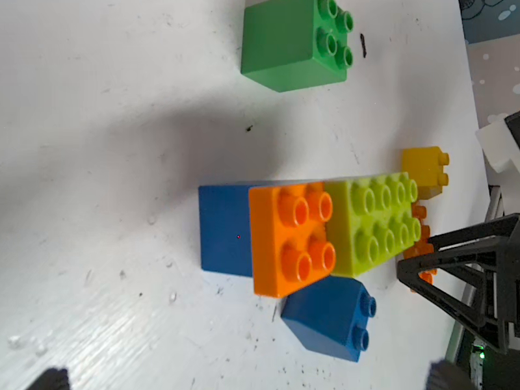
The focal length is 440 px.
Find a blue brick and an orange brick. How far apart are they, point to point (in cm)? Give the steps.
Blue brick: at (330, 309), depth ≈ 20.9 cm
Orange brick: at (291, 212), depth ≈ 13.4 cm
Difference in the image plane ≈ 6.2 cm
Depth difference = 20.9 - 13.4 = 7.5 cm
Straight-line distance = sqrt(difference in the image plane^2 + depth difference^2) = sqrt(6.2^2 + 7.5^2) = 9.7 cm
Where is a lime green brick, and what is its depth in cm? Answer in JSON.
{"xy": [373, 228], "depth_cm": 16.7}
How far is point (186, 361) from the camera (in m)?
0.165
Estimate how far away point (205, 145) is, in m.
0.181
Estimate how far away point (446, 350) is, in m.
0.420
